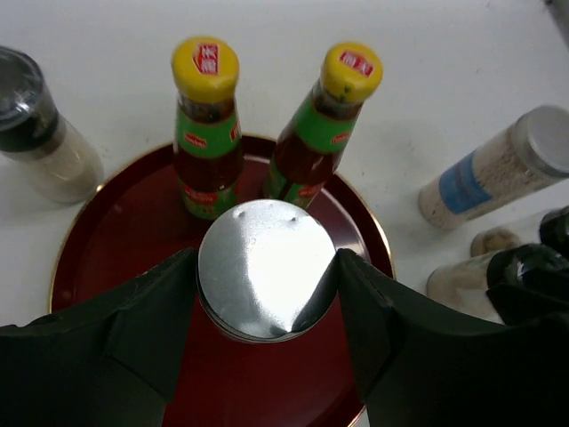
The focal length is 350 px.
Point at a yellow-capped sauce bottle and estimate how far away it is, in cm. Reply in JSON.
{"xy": [311, 144], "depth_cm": 23.3}
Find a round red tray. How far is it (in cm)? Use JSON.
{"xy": [297, 382], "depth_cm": 30.8}
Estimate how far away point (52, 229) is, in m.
0.314
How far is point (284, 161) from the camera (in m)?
0.266
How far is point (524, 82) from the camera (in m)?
0.489
